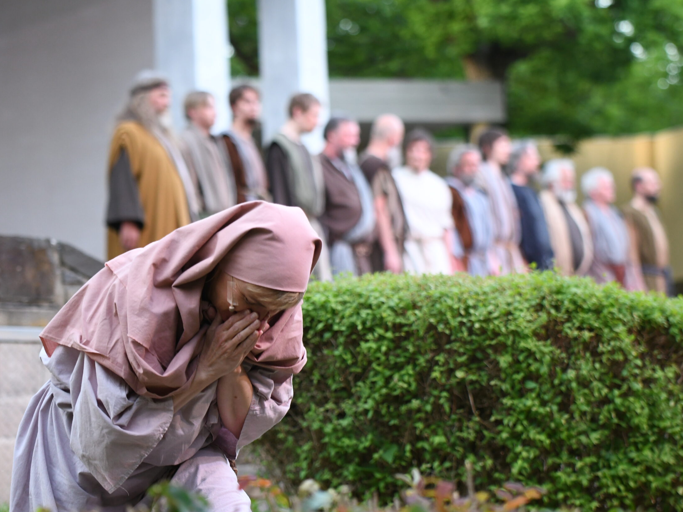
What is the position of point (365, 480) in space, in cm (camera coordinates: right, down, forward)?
(10, 95, 825)

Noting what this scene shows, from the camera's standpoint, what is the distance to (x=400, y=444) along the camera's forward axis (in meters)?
8.17

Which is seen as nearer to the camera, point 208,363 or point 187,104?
point 208,363

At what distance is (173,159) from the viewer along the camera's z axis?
12.4 meters

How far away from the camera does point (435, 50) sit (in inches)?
1202

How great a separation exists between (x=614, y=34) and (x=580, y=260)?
727cm

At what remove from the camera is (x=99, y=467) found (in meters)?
5.19

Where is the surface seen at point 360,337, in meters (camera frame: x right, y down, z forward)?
(0.08, 0.35, 8.29)

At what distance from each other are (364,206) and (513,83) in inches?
834

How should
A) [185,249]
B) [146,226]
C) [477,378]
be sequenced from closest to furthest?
[185,249] < [477,378] < [146,226]

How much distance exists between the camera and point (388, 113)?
91.0 ft

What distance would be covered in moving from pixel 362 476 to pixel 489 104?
20.7m

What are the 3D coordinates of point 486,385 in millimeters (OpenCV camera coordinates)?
(592, 526, 7976)

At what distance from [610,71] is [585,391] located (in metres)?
20.3

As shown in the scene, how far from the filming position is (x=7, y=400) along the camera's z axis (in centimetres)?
956

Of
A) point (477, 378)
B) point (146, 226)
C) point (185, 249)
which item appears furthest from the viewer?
point (146, 226)

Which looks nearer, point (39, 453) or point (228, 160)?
point (39, 453)

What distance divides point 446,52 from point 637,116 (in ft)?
26.3

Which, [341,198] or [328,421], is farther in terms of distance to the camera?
[341,198]

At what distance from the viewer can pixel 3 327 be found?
9678 mm

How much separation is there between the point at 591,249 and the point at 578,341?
38.0 ft

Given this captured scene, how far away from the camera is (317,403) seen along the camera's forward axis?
8.45 m

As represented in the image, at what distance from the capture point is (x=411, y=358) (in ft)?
26.6
